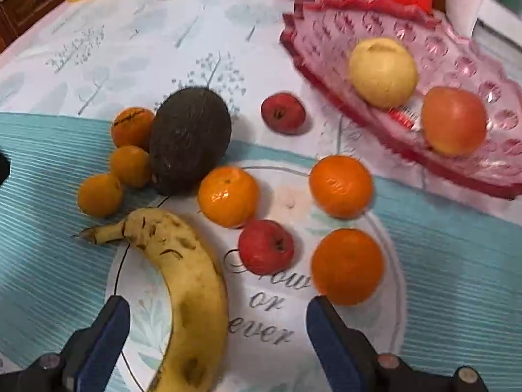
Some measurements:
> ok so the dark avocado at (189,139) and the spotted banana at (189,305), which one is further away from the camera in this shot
dark avocado
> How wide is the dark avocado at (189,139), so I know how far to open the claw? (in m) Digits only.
0.054
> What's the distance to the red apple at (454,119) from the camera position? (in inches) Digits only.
7.1
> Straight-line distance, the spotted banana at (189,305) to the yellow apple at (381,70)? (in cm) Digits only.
23.7
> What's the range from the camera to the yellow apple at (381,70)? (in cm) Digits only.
20.6
